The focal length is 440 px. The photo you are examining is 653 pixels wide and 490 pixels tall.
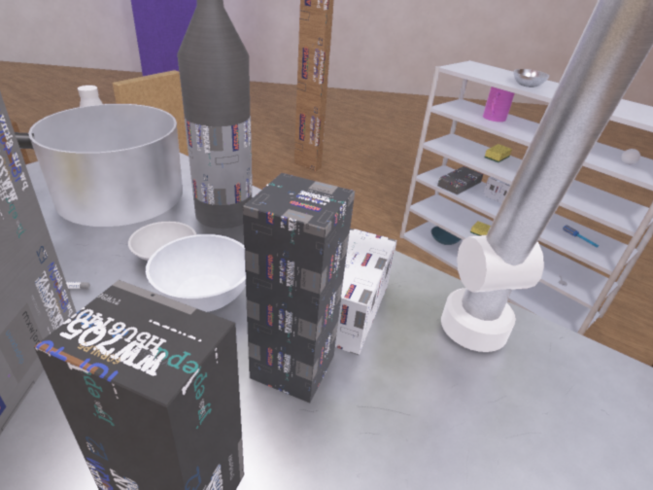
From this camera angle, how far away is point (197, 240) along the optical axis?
54.3 centimetres

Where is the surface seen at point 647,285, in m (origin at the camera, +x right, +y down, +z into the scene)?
(1.242, 0.156, 1.755)

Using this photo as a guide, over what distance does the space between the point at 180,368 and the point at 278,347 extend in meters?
0.170

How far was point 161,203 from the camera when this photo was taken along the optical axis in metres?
0.656

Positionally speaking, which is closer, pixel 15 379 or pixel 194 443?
pixel 194 443

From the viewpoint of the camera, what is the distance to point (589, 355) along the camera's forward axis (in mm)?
496

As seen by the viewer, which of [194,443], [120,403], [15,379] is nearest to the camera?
[120,403]

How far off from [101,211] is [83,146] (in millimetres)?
181

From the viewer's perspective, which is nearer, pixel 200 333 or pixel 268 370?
pixel 200 333

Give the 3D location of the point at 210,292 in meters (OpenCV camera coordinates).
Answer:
(-0.140, 0.057, 0.524)

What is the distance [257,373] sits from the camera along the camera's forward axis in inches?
16.63

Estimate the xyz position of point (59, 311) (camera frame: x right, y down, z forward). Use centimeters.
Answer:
(-27.3, 6.8, 43.9)

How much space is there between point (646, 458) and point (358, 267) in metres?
0.307

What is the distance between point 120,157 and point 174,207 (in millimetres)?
127

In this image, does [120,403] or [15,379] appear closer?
[120,403]

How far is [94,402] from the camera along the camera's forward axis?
9.31 inches

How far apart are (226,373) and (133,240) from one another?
1.238ft

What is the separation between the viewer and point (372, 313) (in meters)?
0.486

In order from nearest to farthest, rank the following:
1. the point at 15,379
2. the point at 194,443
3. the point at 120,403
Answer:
1. the point at 120,403
2. the point at 194,443
3. the point at 15,379

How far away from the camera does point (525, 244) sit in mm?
412

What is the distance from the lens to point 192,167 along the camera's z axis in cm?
60.3

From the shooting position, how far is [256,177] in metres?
2.256

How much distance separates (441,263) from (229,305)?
4.508 feet
